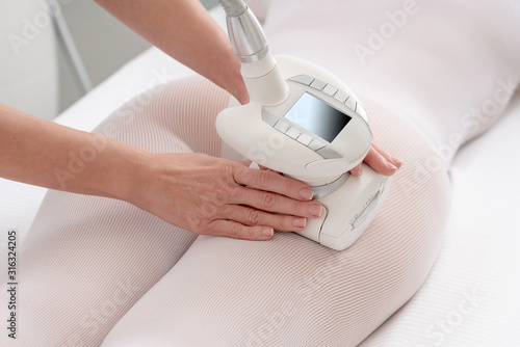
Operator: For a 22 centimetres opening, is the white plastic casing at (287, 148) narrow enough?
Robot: Yes
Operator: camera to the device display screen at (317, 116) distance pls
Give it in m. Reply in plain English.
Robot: Measured from the camera, the device display screen at (317, 116) is 0.850 metres away.
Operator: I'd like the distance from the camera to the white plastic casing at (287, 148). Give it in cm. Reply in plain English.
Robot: Seen from the camera, the white plastic casing at (287, 148) lies at a depth of 83.8 centimetres.
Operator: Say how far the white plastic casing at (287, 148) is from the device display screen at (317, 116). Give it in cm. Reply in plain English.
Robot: Going straight from the white plastic casing at (287, 148) to the device display screen at (317, 116) covers 4.2 centimetres.
